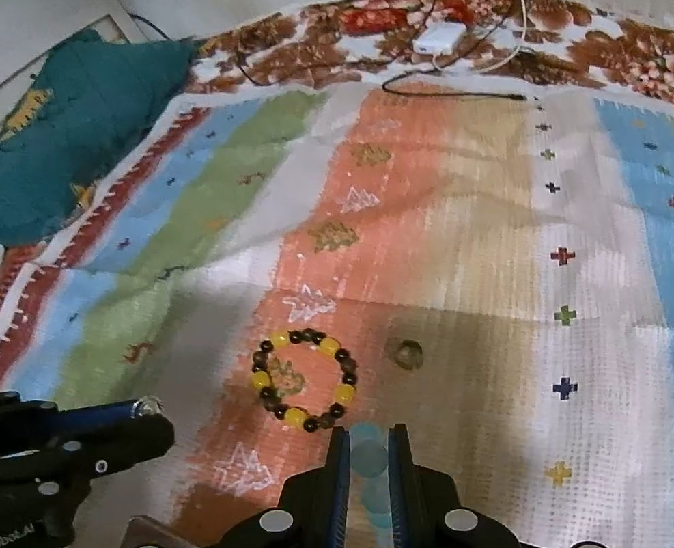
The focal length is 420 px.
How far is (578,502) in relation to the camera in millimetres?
177

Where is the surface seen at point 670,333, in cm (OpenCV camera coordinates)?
(23.5, 3.2, 22.8)

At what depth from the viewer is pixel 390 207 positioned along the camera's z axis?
381mm

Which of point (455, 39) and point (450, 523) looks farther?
point (455, 39)

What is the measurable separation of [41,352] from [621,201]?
0.603 metres

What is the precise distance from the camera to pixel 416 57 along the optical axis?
0.647 metres

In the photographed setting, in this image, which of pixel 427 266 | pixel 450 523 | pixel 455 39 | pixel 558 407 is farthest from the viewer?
pixel 455 39

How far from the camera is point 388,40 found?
0.704 metres

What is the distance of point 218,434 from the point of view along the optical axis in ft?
0.854

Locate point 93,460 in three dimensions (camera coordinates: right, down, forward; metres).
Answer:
(-0.085, 0.059, 0.115)

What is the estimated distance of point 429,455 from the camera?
22.2 centimetres

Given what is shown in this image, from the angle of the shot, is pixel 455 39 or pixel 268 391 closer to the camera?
pixel 268 391

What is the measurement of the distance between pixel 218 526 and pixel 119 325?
0.219 metres

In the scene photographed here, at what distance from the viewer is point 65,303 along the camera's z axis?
1.321ft

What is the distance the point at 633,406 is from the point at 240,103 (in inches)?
26.84

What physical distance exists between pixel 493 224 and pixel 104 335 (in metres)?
0.364

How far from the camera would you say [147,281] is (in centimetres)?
38.8
